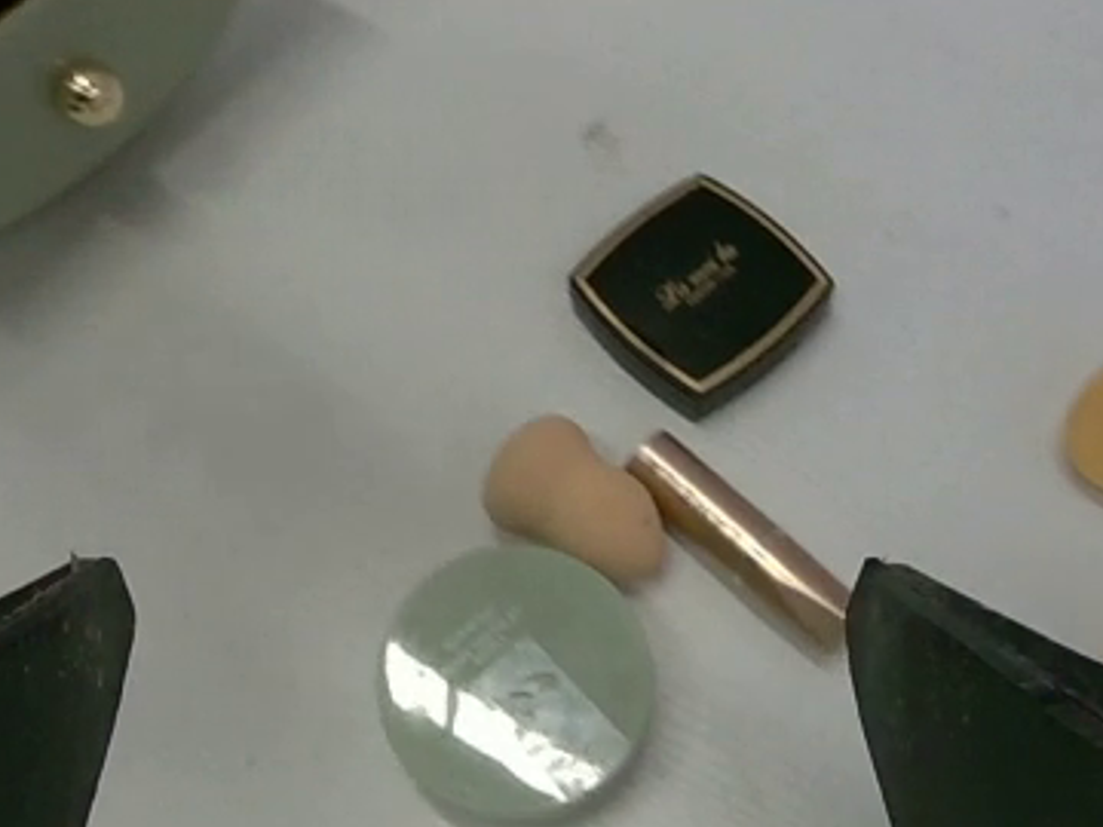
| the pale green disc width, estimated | 0.075 m |
